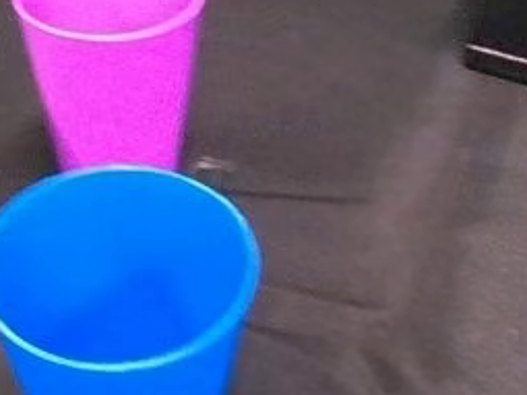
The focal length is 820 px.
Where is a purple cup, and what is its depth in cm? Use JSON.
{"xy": [110, 58], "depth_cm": 25.7}
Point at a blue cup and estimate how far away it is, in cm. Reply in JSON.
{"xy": [116, 340], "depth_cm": 24.7}
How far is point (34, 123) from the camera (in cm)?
35.7
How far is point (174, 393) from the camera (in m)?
0.178
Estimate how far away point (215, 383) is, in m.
0.191
